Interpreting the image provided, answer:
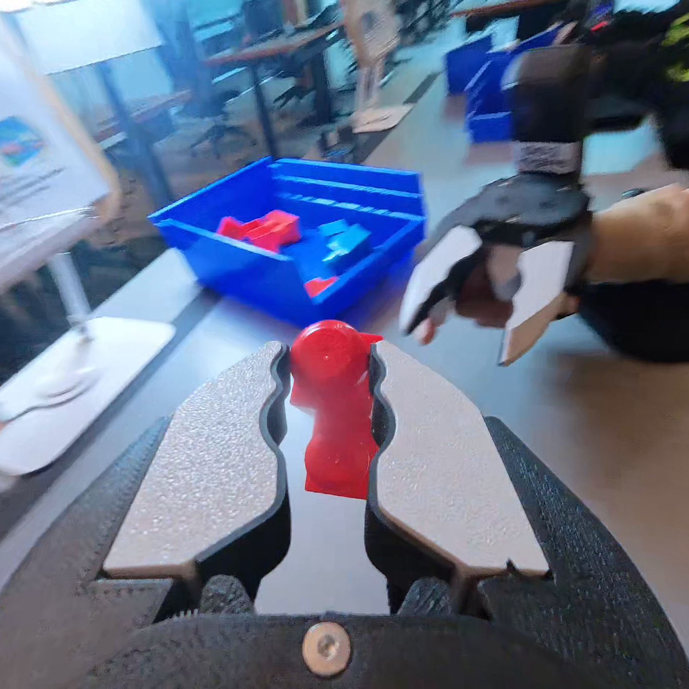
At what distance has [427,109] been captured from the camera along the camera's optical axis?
121.3 cm

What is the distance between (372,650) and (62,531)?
0.177 feet

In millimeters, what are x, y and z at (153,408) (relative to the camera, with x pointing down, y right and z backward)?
(70, -200, -409)

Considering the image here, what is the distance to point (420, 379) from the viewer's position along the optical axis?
108 mm

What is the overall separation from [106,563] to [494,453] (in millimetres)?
74

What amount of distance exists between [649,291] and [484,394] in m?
0.192

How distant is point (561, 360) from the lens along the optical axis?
375mm

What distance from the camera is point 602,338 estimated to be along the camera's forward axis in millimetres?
383

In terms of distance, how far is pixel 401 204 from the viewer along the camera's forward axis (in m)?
0.526

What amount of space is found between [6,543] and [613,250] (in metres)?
0.552

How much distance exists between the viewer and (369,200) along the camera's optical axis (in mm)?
556

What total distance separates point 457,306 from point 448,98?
116.6 cm

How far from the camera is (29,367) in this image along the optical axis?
0.490 metres

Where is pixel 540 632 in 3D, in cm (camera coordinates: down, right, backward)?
(4.0, 2.7, -5.3)

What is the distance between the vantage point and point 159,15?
0.626m

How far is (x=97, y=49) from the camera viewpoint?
60.0cm

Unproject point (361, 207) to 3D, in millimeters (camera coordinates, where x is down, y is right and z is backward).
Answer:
(-184, 23, -571)
